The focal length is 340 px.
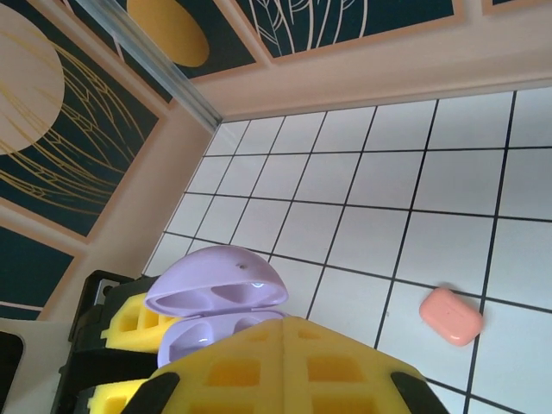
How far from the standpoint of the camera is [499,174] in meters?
0.423

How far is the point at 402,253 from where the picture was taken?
44.1 cm

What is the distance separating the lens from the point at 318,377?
0.069 metres

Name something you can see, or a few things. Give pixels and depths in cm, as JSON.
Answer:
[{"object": "salmon case", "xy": [450, 315], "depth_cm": 35.9}]

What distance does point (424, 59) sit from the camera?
1.696 feet

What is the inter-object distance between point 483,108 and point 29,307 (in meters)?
0.824

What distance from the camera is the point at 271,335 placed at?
0.257 ft

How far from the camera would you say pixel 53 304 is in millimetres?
646

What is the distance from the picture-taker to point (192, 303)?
0.383 ft

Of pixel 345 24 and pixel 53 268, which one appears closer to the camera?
pixel 345 24

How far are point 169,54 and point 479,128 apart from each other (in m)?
0.625

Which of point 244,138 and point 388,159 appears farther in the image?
point 244,138

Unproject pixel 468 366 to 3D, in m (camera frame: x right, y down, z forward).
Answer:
(0.198, 0.159, 0.345)

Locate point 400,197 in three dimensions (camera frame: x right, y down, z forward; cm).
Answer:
(17.7, -1.8, 48.1)

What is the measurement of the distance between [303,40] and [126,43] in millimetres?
384

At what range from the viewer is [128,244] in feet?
2.460

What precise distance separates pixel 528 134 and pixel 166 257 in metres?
0.636

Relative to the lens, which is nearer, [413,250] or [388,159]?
[413,250]
